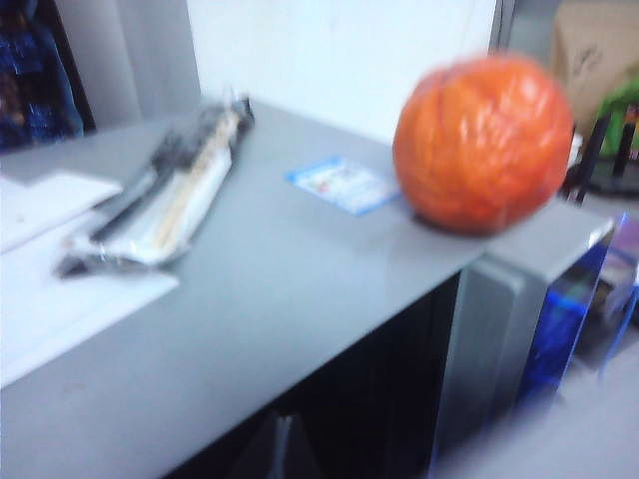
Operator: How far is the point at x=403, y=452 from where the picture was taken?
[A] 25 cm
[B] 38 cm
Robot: [A] 25 cm
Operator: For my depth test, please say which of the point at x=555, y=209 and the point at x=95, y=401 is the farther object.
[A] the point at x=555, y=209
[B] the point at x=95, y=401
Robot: [A] the point at x=555, y=209
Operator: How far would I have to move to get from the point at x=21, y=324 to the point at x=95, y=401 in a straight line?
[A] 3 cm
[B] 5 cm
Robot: [B] 5 cm
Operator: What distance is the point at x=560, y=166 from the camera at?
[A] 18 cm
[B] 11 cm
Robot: [A] 18 cm
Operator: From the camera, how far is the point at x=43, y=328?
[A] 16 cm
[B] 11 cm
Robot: [A] 16 cm
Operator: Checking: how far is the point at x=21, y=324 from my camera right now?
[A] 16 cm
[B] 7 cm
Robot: [A] 16 cm
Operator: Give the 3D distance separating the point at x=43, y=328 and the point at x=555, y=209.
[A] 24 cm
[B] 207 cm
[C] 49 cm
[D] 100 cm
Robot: [A] 24 cm
